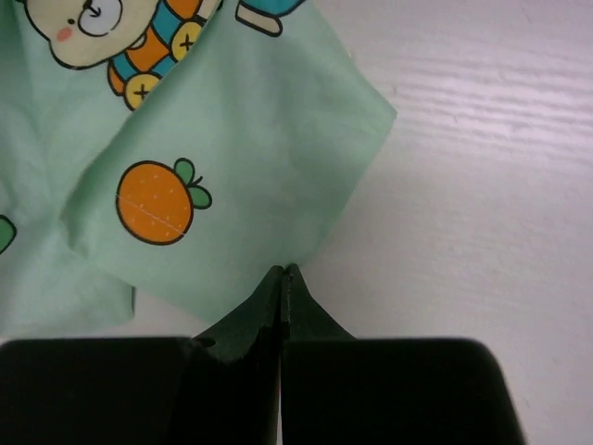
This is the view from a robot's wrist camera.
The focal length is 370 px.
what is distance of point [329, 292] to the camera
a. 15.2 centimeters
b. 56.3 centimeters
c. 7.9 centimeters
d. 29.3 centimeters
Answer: a
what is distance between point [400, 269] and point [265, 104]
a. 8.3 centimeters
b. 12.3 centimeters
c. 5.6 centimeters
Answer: a
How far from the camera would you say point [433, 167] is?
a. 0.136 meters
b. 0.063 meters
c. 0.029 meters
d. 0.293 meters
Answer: a
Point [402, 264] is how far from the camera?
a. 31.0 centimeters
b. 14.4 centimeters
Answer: b
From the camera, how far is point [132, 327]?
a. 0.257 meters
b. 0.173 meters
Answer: b
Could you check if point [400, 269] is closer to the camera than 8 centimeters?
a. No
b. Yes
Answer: a
